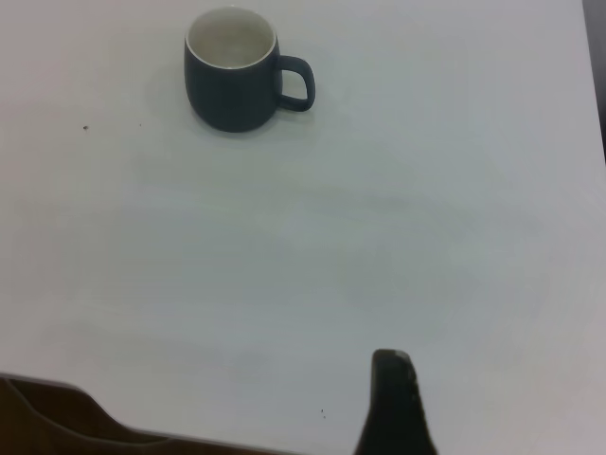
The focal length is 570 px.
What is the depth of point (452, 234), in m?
0.532
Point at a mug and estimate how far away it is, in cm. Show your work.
Position in the image: (244, 94)
Edge pixels: (186, 85), (280, 53)
Apparent size = sqrt((280 - 186)^2 + (85 - 53)^2) = 99 px
Physical size: about 9.5 cm
Depth = focal length * physical size / apparent size = 570 * 9.5 / 99 = 54.7 cm
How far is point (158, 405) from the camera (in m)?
0.449
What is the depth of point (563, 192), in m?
0.559
